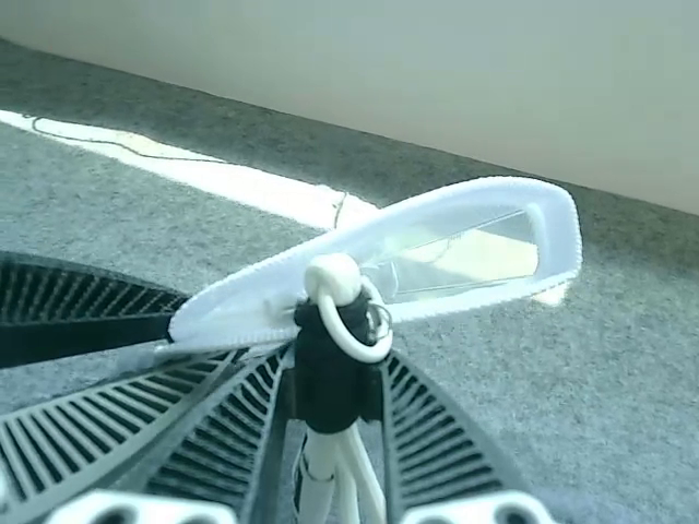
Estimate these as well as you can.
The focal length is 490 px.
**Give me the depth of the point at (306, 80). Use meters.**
0.499m

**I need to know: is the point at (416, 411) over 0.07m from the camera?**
yes

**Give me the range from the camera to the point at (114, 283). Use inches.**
5.4in

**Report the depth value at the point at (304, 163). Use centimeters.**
46.3cm

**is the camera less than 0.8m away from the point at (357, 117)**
yes

